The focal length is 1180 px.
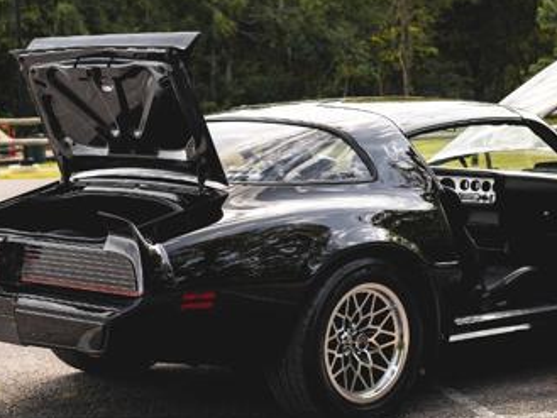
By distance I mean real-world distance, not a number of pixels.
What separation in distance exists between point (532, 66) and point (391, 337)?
1841 inches

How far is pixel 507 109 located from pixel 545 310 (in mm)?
1059

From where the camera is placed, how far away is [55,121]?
5.63m

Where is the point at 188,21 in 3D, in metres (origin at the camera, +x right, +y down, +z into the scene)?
(-3.35, -7.02, 44.21)

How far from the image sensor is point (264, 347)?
4652mm

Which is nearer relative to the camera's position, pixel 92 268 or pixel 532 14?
pixel 92 268

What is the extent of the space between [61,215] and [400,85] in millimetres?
50427

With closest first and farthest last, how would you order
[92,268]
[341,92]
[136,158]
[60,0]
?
[92,268]
[136,158]
[60,0]
[341,92]

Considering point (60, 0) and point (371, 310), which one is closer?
point (371, 310)

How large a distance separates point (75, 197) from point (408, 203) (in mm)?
1501

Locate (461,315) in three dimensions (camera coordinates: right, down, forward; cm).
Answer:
(82, 48, 529)

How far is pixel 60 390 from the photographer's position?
5685 mm

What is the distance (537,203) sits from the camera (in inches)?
237

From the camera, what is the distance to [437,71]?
2090 inches

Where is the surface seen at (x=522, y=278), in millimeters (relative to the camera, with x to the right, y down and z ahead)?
(1186, 338, 5691)

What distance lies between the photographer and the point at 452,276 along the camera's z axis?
521 cm

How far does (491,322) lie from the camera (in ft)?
17.8

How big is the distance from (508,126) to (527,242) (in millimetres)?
607

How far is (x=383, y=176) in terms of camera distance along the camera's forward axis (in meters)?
5.18

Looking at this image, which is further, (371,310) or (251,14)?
(251,14)

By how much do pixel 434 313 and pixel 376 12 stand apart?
46.3m

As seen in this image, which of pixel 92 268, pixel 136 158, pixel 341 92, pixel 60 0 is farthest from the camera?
pixel 341 92

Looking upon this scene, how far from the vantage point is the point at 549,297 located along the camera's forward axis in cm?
575
